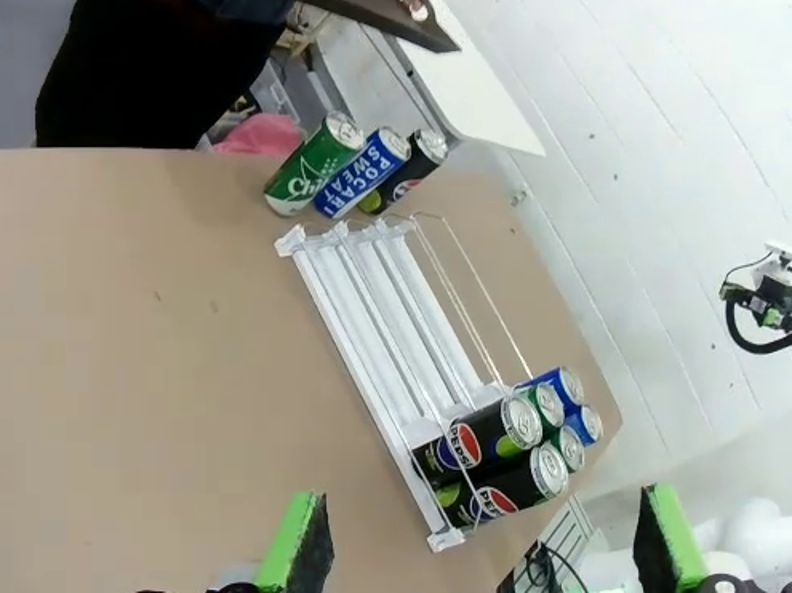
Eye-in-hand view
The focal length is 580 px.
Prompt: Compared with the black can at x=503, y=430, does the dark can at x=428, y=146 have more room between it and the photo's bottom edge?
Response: yes

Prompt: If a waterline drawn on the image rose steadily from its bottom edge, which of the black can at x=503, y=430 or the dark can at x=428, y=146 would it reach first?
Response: the black can

